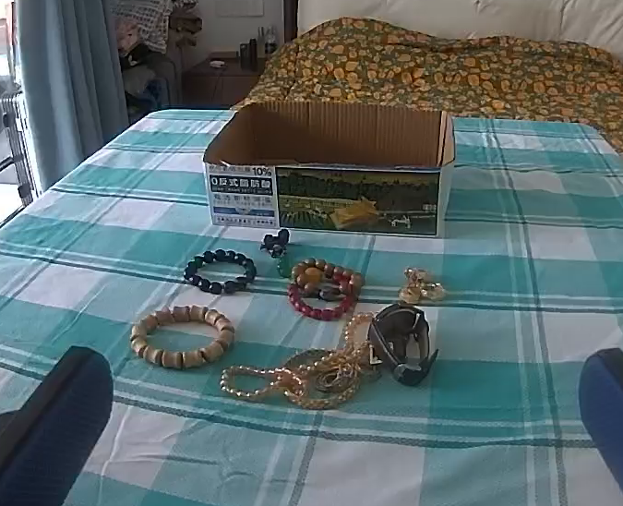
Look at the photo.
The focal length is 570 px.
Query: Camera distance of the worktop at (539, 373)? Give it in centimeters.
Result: Somewhere near 41.8cm.
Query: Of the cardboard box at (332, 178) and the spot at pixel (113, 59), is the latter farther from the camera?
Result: yes
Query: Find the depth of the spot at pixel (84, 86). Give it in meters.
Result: The depth is 1.939m.
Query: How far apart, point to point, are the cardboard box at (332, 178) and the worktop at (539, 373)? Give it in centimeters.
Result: The distance is about 29.6cm.
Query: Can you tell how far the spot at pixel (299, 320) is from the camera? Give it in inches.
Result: It's about 19.5in away.
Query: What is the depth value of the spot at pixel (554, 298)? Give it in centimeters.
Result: The depth is 50.1cm.
